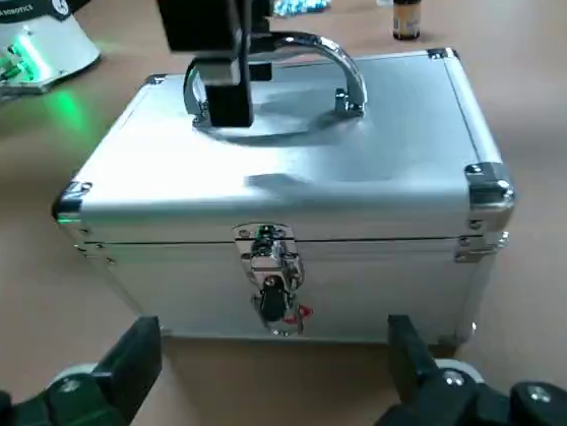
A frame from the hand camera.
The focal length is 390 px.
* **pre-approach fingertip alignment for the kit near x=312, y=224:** 1.5 centimetres to the right, 3.0 centimetres up
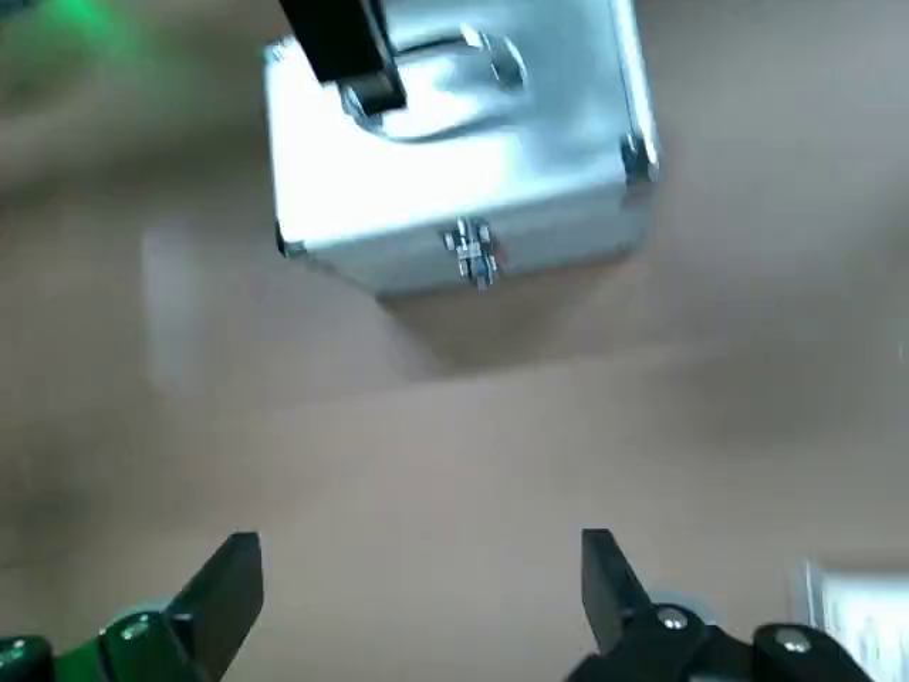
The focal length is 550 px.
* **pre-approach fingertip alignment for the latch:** 1.8 centimetres to the right, 9.6 centimetres up
